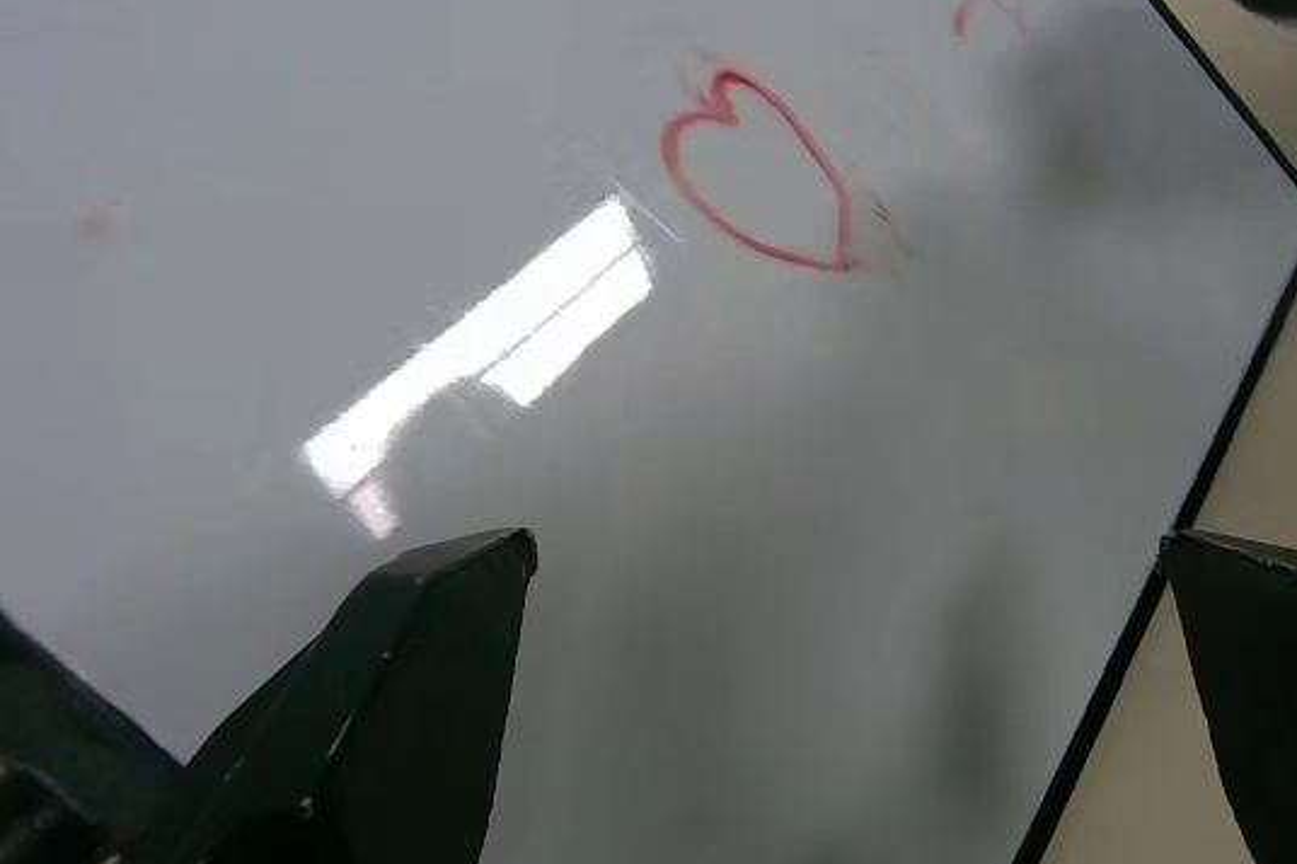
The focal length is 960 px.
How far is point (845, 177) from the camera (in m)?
0.193
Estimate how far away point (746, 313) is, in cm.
17.0
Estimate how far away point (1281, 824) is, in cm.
8.2
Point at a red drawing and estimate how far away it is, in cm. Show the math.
Location: (717, 112)
Opposite edges: (695, 109), (852, 267)
Size in pixels = √((852 - 695)² + (267 - 109)²) = 223 px
Physical size ≈ 4.2 cm
Depth = focal length · physical size / size in pixels = 960 · 4.2 / 223 = 18.1 cm
